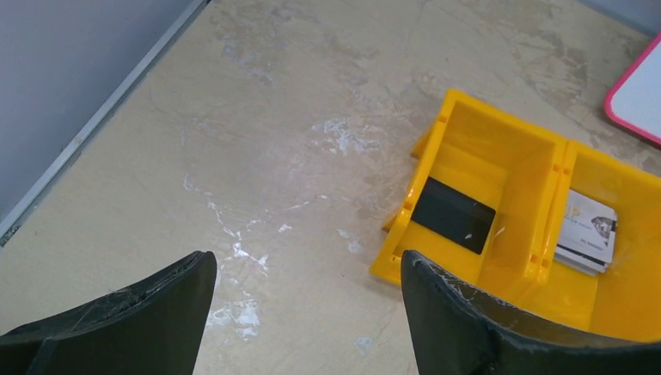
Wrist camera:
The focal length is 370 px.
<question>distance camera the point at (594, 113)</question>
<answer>~17.6 inches.</answer>
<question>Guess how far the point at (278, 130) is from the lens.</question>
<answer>~15.7 inches.</answer>
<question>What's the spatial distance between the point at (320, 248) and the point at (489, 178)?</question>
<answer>~7.9 inches.</answer>
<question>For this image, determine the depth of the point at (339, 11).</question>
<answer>~17.9 inches.</answer>
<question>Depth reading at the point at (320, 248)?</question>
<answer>~14.3 inches.</answer>
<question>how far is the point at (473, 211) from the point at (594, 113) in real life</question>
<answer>~8.4 inches.</answer>
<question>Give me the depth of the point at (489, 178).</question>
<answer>~15.9 inches.</answer>
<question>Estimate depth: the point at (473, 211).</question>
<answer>~15.3 inches.</answer>
